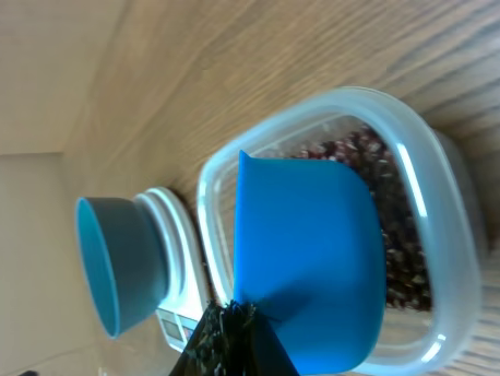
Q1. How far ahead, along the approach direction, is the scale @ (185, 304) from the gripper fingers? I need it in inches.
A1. I'd say 10.0 inches.

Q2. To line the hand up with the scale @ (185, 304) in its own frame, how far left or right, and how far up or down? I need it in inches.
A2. The gripper should go 2.8 inches to the left and 8.6 inches down.

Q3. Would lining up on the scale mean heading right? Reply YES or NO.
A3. NO

